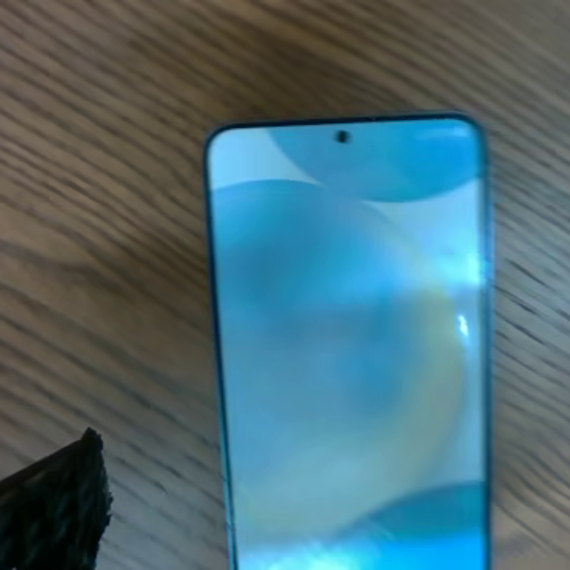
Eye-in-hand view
Compute the distance between the fingertips and the phone seen at x=350, y=271.
2.1 in

